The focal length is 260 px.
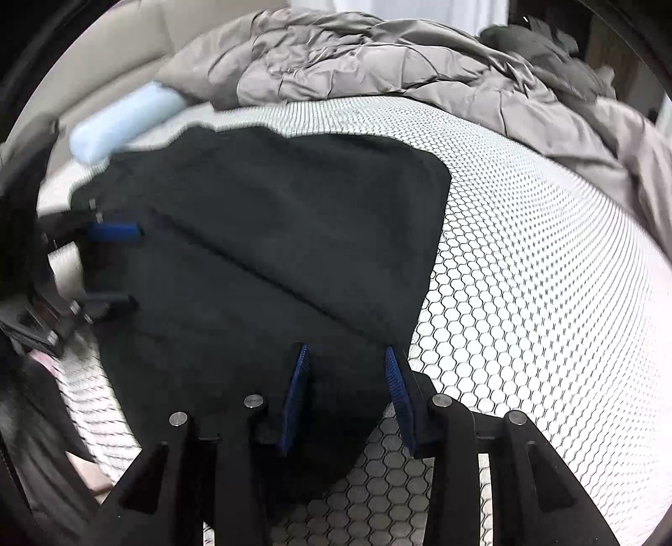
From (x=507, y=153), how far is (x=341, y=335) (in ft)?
1.325

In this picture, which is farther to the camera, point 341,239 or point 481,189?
point 481,189

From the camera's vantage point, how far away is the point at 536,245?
200 millimetres

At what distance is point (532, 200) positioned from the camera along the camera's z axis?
0.799 feet

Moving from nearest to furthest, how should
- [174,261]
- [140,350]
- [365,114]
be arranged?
1. [140,350]
2. [174,261]
3. [365,114]

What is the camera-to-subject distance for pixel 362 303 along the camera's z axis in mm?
142

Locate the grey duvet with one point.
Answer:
[377, 54]

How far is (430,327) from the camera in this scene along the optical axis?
6.29 inches

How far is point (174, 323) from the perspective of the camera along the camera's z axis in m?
0.136

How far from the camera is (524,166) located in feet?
0.962

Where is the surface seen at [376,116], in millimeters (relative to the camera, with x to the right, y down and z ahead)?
(56, -302, 380)

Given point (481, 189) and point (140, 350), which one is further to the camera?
point (481, 189)

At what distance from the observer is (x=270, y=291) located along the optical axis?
0.493 ft

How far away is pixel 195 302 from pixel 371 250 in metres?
0.117

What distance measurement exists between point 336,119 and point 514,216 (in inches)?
12.72

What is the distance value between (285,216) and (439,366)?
142 millimetres

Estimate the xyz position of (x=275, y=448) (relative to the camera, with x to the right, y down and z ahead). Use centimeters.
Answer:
(-2.0, 4.5, 6.1)

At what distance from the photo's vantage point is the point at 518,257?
0.191m
